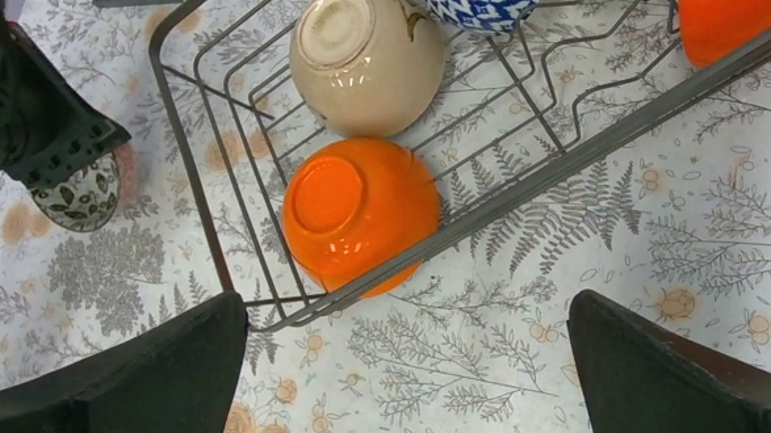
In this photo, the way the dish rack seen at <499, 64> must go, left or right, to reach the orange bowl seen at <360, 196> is left.
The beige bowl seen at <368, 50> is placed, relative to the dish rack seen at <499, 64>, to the left in this shot.
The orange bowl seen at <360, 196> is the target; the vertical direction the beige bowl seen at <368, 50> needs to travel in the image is down.
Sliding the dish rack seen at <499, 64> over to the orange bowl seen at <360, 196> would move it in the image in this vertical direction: down.
